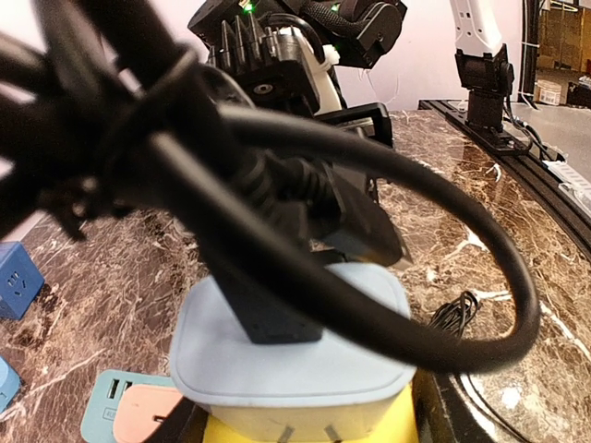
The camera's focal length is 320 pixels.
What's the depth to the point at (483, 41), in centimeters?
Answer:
33.7
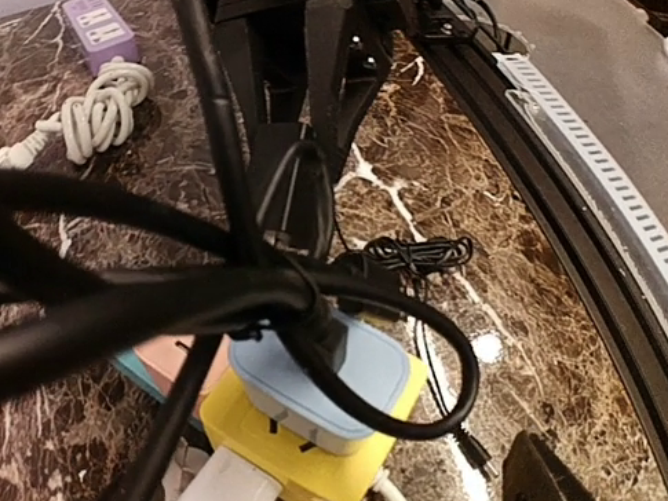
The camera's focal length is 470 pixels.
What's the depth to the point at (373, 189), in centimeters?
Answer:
33.1
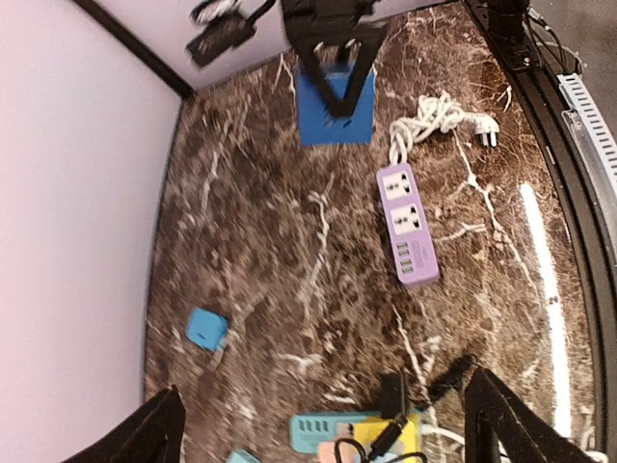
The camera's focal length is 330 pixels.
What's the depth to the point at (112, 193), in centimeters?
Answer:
60.4
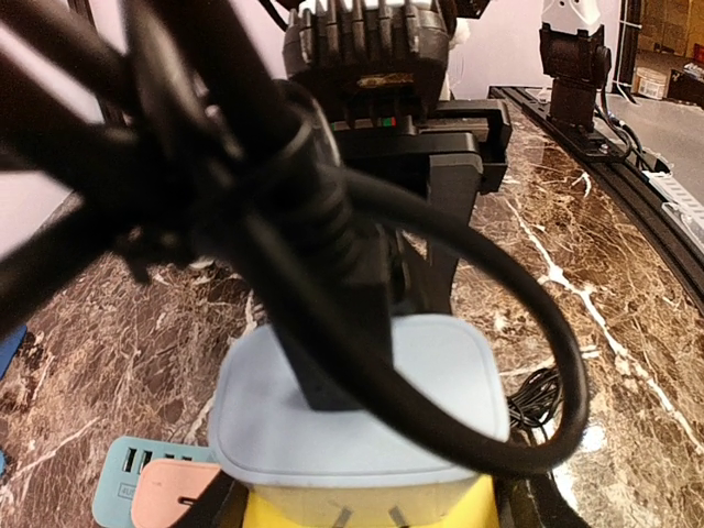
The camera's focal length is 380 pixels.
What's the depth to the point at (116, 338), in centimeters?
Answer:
24.5
